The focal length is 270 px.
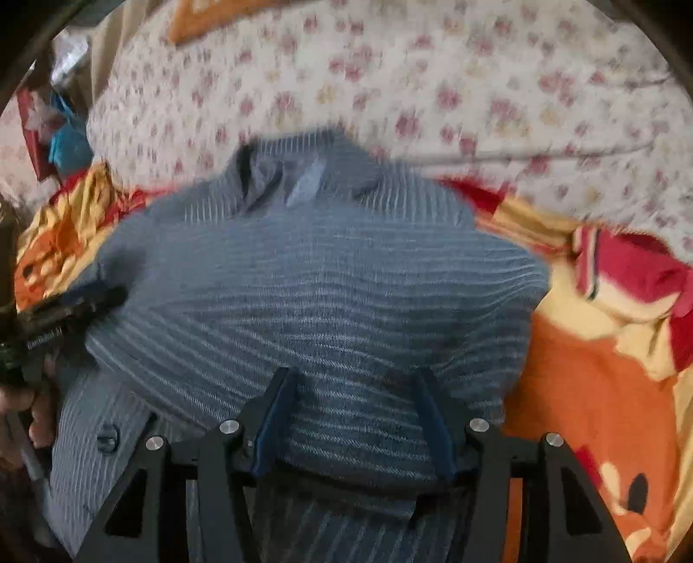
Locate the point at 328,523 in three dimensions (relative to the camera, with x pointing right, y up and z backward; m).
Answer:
(-0.008, -0.089, -0.082)

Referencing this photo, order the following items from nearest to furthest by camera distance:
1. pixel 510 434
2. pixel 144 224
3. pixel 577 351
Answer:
pixel 510 434, pixel 577 351, pixel 144 224

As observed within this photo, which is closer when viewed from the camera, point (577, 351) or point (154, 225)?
point (577, 351)

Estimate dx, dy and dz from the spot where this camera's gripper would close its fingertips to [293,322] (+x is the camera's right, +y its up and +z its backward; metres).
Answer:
(-0.029, 0.028, -0.001)

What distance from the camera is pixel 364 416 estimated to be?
0.102 meters

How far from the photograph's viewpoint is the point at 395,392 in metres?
0.108

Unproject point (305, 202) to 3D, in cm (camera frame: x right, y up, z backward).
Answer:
(-4.4, 10.3, -24.9)

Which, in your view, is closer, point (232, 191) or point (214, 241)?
point (214, 241)

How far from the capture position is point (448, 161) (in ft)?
0.783

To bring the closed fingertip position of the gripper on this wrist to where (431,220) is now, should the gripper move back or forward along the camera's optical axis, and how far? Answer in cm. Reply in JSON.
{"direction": "forward", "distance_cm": 5.3}

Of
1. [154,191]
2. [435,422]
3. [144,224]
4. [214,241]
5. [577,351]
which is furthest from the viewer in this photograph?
[154,191]

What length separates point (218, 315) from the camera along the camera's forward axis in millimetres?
141

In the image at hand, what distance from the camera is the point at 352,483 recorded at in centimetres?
8.9

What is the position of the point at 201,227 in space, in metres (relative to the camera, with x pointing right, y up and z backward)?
(-0.141, 0.075, -0.219)

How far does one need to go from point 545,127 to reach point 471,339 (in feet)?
0.898

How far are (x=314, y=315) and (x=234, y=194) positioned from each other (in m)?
0.223

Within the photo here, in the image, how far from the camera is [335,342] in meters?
0.120

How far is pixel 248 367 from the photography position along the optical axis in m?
0.125

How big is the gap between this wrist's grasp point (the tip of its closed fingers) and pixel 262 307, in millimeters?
60

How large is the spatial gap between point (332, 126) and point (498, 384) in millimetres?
299

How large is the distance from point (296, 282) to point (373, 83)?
0.262 meters

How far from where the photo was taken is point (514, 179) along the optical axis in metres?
0.224

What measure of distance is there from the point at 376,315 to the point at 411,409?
0.149 feet

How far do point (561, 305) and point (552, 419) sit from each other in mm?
94

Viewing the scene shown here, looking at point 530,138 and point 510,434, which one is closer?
point 510,434

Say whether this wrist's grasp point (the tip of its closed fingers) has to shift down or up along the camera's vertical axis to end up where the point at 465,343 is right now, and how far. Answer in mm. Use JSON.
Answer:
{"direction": "up", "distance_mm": 19}

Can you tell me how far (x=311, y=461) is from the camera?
0.303ft
